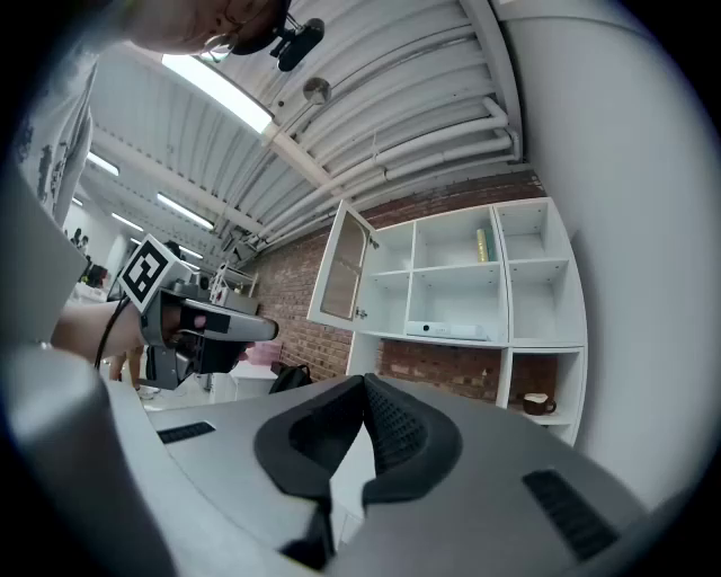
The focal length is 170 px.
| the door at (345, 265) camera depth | 90.1 cm |
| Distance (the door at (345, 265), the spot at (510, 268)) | 78.7 cm |
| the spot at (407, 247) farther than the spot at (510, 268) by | 60.7 cm |
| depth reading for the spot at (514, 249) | 74.8 cm |
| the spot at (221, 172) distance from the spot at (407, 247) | 300.0 cm |
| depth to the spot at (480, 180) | 111.7 cm |
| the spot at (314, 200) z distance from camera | 179.3 cm |
